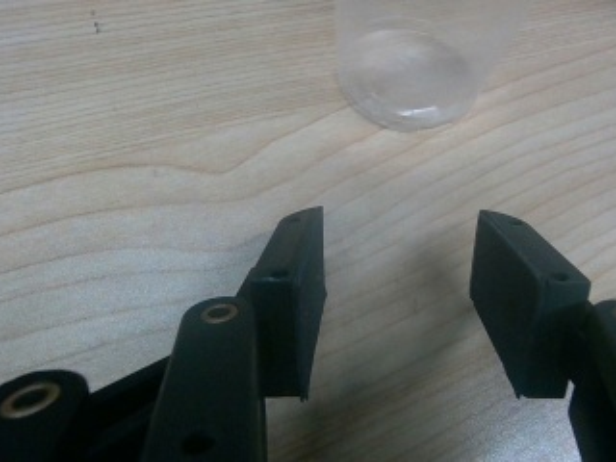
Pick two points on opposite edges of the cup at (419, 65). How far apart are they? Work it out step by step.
Actual size ≈ 5.7 cm
Edge pixels: (339, 65), (493, 65)
Apparent size = 493 - 339 = 154 px
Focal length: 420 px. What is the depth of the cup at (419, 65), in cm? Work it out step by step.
Distance from the camera = focal length * actual size / apparent size = 420 * 5.7 / 154 = 15.5 cm
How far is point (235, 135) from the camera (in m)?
0.13
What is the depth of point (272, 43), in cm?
14.8
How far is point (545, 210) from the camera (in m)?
0.13
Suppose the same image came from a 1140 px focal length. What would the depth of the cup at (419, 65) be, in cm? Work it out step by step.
Distance from the camera = focal length * actual size / apparent size = 1140 * 5.7 / 154 = 42.2 cm
